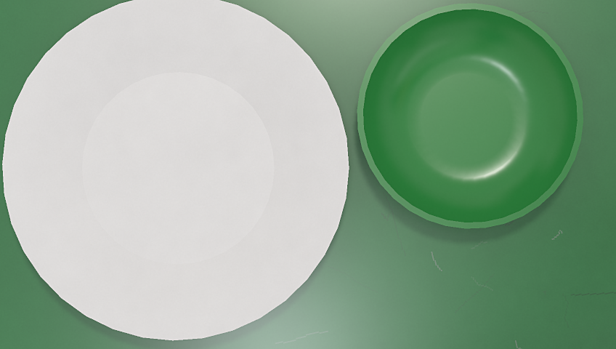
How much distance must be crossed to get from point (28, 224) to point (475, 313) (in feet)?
0.75

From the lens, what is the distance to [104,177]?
0.73 metres

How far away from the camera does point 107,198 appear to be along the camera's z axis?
727 mm

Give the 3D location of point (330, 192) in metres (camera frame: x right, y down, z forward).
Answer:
(0.011, 0.009, 0.715)

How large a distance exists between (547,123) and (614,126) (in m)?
0.04

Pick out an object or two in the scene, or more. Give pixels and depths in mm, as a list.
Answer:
- plate [175, 167]: 728 mm

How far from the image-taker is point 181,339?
27.92 inches

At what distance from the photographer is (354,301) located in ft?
2.39

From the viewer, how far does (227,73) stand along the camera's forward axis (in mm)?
728

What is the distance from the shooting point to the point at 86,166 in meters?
0.73

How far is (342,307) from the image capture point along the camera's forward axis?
0.73 m

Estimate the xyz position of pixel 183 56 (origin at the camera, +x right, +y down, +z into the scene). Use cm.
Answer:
(-6.3, -6.0, 72.7)

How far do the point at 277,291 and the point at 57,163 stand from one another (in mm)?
128

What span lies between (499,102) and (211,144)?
14.8 centimetres

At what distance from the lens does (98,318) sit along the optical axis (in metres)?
0.71
